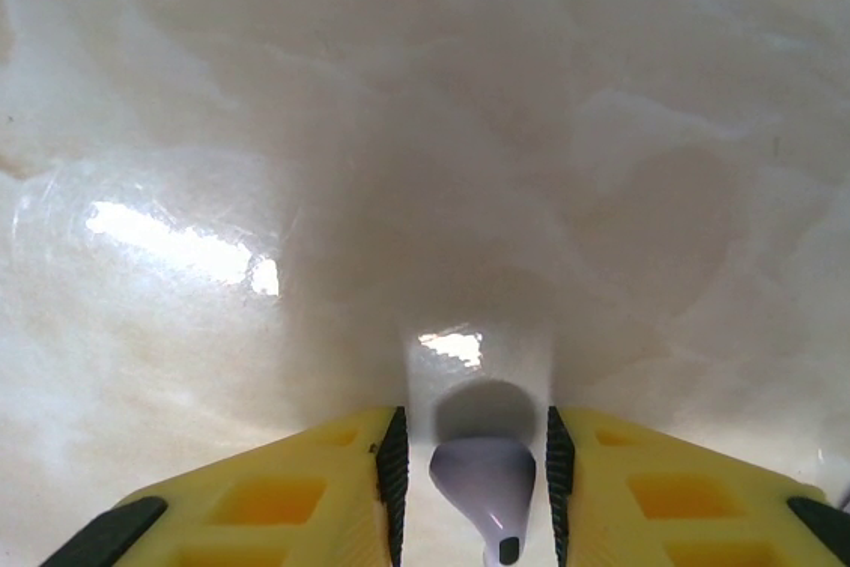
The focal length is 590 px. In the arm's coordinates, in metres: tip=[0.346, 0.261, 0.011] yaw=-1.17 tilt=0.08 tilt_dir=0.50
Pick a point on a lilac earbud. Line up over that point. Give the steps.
Lilac earbud: at (483, 480)
Going straight down, the gripper lands at: (479, 435)
Offset right in the picture: about 0.001 m
Offset up in the picture: about -0.004 m
Picture right, in the arm's axes = (cos(yaw), sin(yaw)) = (cos(-1.17), sin(-1.17)) = (0.390, -0.921)
Picture up, in the arm's axes = (-sin(yaw), cos(yaw)) = (0.921, 0.390)
Move = offset right * picture right + offset up * picture up = 0.001 * (0.390, -0.921) + (-0.004) * (0.921, 0.390) = (-0.003, -0.002) m
New position = tip + move = (0.346, 0.261) + (-0.003, -0.002) = (0.343, 0.259) m
Distance to move = sqrt((-0.003)^2 + (-0.002)^2) = 0.004 m
Lined up before moving (within 0.02 m)? 0.004 < 0.02, so yes
